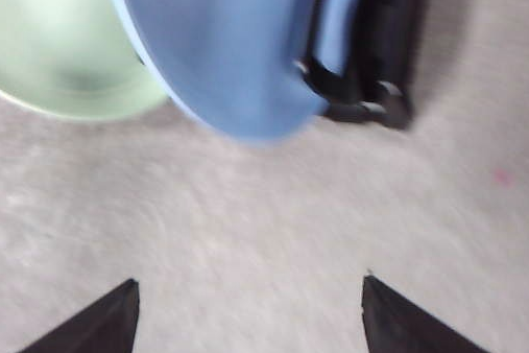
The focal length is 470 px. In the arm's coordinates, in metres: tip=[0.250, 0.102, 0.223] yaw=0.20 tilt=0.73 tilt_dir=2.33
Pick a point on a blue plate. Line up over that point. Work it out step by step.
Blue plate: pixel (214, 25)
Where the gripper would land: (382, 293)
Gap right in the image ~ -0.058 m
Gap up in the image ~ 0.133 m
Image right, in the arm's axes = (cos(yaw), sin(yaw)) = (cos(0.20), sin(0.20)) = (0.980, 0.199)
Image up, in the arm's axes = (-sin(yaw), cos(yaw)) = (-0.199, 0.980)
Move = gap right * image right + gap up * image up = -0.058 * (0.980, 0.199) + 0.133 * (-0.199, 0.980) = (-0.083, 0.119) m
Goal = tip + move = (0.250, 0.102) + (-0.083, 0.119) = (0.167, 0.221) m
Distance to move = sqrt((-0.083)**2 + 0.119**2) = 0.145 m
Lined up before the move (within 0.02 m)? 0.145 >= 0.02, so no
